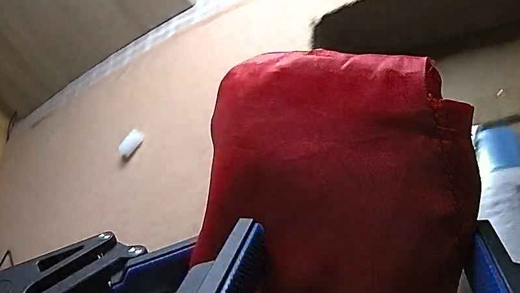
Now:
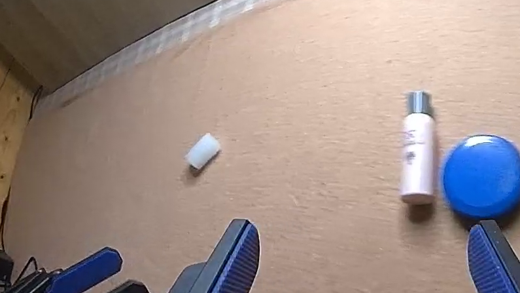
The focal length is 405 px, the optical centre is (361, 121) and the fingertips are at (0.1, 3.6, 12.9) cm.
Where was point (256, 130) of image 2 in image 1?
[167, 124]
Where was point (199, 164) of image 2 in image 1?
[128, 152]
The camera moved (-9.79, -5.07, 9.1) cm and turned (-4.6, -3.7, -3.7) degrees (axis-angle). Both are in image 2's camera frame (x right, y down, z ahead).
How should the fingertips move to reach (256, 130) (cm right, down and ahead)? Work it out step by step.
Same point in image 1: (167, 124)
Lens distortion: too large to triangulate
Depth by eye: about 33.1 cm
Right of the camera: about -8.8 cm
Down from the camera: about 0.8 cm
Offset = (right, down, depth) - fingertips = (-8.8, 0.8, 33.1) - (0.1, 3.6, 12.9) = (-8.9, -2.8, 20.2) cm
Would the fingertips close on that exact spot? no
